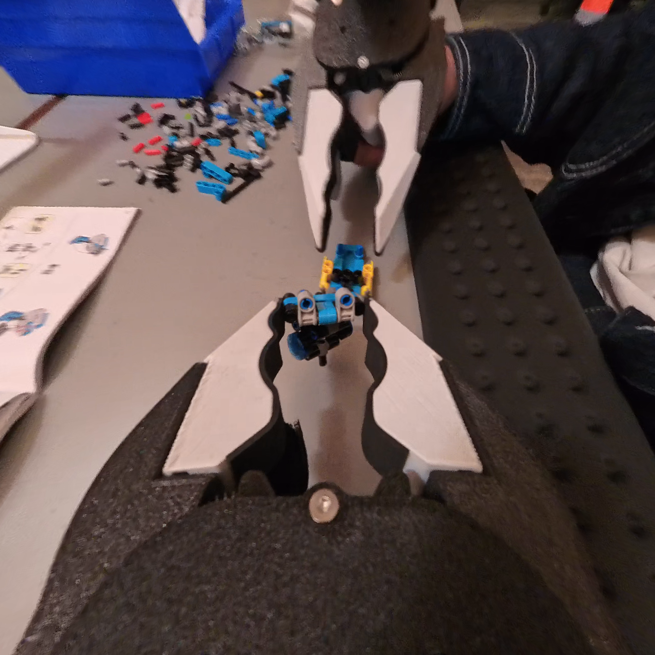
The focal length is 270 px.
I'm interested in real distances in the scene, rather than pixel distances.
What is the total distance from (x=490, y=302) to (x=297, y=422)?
14.9 centimetres

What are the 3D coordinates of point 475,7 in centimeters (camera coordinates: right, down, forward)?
(143.8, -311.2, 267.1)

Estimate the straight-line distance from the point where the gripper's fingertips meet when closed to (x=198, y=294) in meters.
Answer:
0.124

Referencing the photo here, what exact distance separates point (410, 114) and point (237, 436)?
20.0 cm

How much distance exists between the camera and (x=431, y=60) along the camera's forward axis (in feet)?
0.531

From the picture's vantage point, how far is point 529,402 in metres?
0.152

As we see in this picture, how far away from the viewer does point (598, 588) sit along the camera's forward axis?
114 mm

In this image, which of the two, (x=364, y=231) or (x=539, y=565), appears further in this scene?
(x=364, y=231)

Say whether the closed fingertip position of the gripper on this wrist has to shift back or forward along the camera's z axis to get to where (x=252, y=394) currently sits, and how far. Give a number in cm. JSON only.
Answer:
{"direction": "back", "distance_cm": 7.3}

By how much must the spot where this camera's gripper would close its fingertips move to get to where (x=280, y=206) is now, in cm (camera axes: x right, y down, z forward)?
(-4.6, -10.4, 11.8)

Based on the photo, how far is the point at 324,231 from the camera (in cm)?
19.4

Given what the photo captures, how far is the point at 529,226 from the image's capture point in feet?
0.697

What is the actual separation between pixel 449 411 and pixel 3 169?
0.497 meters

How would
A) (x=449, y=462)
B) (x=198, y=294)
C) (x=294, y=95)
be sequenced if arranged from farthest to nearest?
(x=198, y=294)
(x=294, y=95)
(x=449, y=462)

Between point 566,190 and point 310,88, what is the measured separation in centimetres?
21.9

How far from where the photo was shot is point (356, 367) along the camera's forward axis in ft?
0.622

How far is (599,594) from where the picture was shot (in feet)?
0.373

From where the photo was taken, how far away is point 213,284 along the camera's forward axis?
22.6cm

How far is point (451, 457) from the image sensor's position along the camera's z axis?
2.52 inches

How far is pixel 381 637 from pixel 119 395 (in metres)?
0.204

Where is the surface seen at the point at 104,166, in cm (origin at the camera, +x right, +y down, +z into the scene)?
(-24.8, -17.9, 30.6)

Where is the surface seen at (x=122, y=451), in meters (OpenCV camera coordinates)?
(-0.048, 0.029, 0.064)

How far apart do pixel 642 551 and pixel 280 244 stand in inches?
10.95

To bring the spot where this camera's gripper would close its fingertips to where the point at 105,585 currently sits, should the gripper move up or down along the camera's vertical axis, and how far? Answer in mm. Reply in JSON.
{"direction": "down", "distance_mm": 54}

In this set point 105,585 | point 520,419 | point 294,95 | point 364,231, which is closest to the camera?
point 105,585

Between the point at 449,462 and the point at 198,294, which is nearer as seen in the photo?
the point at 449,462

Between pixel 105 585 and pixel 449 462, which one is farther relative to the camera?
pixel 449 462
